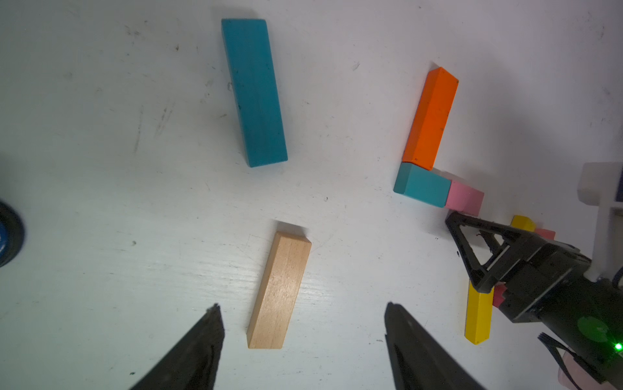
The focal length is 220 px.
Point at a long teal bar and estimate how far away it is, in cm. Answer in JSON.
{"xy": [254, 93], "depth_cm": 14.9}
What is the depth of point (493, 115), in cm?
26.0
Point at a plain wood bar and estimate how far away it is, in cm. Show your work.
Position in the image: (279, 290)
Opposite edges: (260, 283), (297, 294)
Size in the image = √((297 - 260)² + (294 - 283)²) = 39 px
Physical size ≈ 3.2 cm
Depth = focal length · physical size / size in the image = 220 · 3.2 / 39 = 18.1 cm
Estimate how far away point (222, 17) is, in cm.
14.8
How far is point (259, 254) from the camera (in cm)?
17.9
